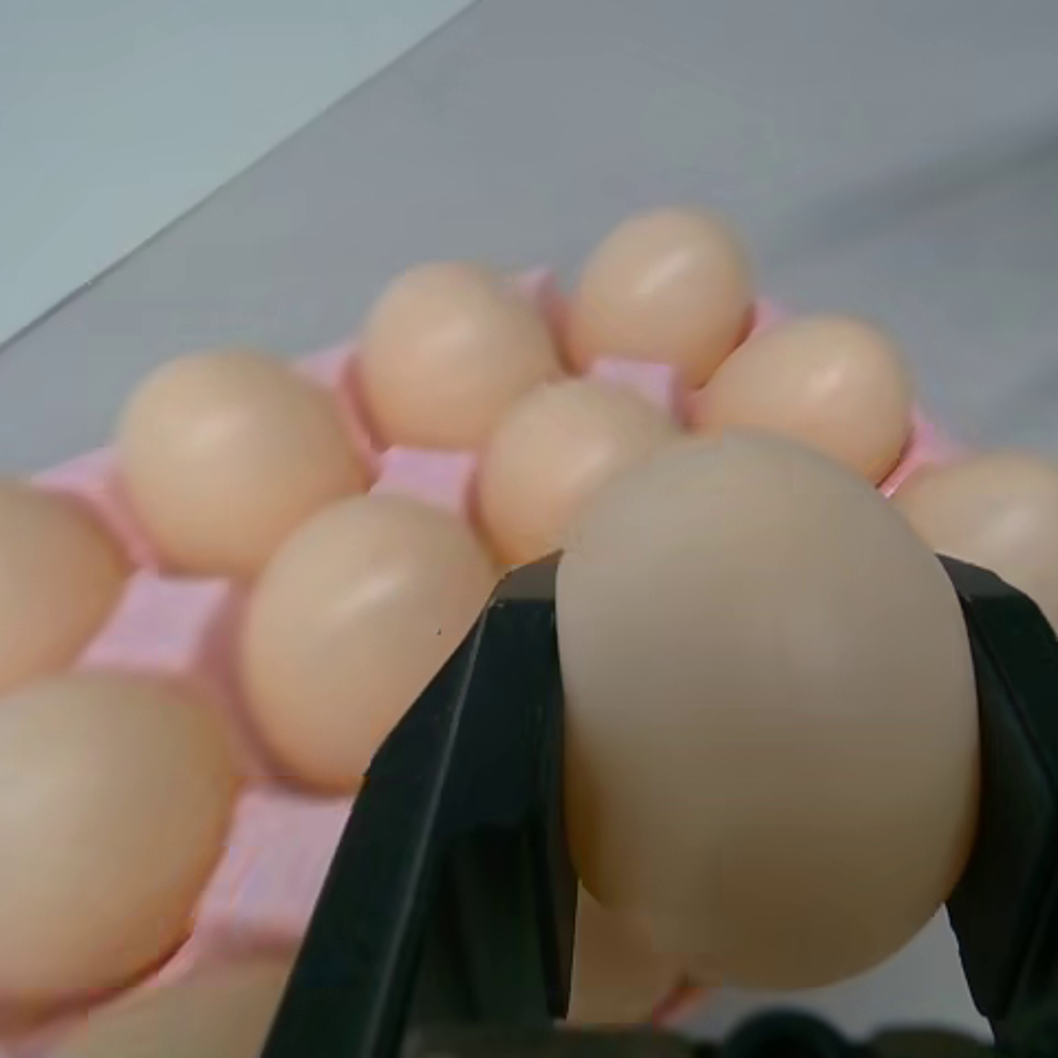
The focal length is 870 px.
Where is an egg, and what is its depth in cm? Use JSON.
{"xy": [91, 781], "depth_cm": 10.5}
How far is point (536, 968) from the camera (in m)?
0.063
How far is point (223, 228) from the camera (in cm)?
25.1
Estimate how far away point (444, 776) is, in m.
0.062
